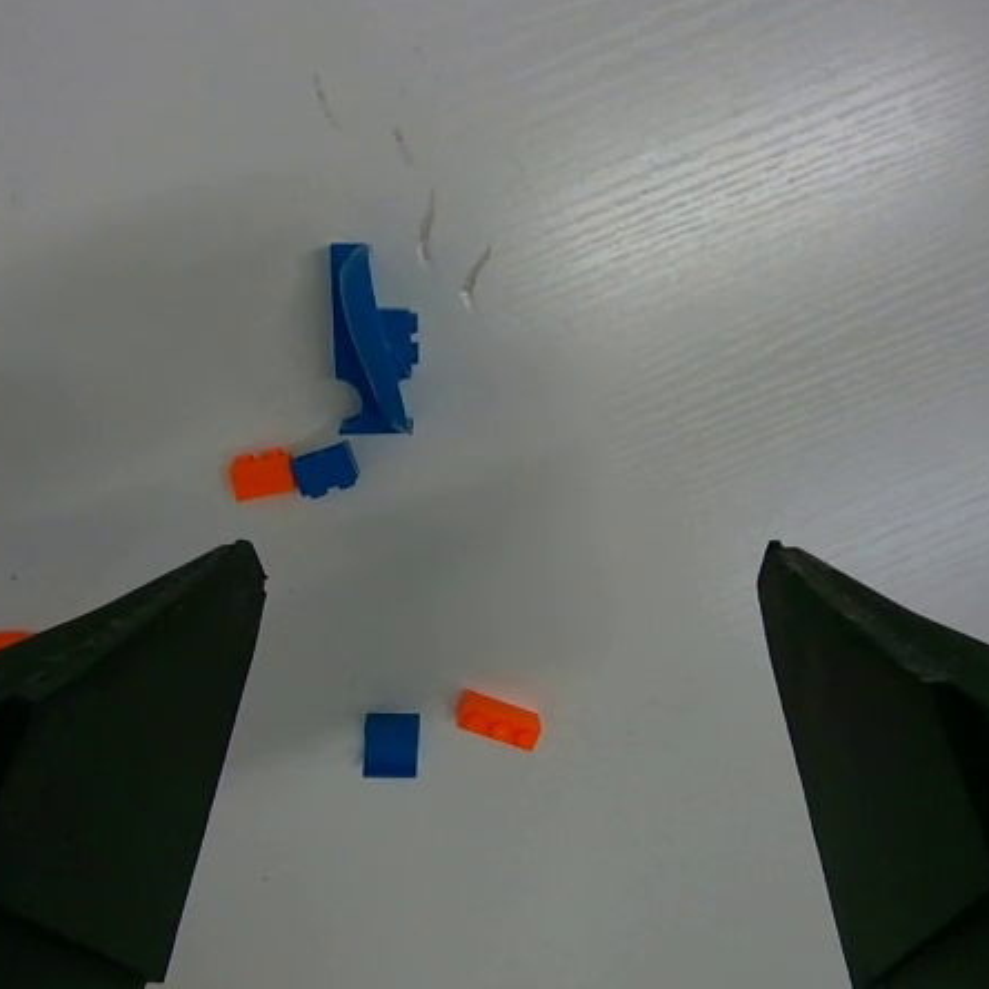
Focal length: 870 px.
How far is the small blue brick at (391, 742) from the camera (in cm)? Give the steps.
Actual span ~ 1.9 cm
Opposite edges: (391, 714), (391, 778)
Span in the image = 778 - 714 = 64 px
Depth = focal length * actual span / span in the image = 870 * 1.9 / 64 = 25.8 cm
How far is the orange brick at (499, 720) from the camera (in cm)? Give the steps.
Actual span ~ 2.6 cm
Opposite edges: (457, 706), (541, 735)
Span in the image = sqrt((541 - 457)**2 + (735 - 706)**2) = 89 px
Depth = focal length * actual span / span in the image = 870 * 2.6 / 89 = 25.4 cm
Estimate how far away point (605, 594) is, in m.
0.255
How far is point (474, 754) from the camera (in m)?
0.261
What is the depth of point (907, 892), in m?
0.092
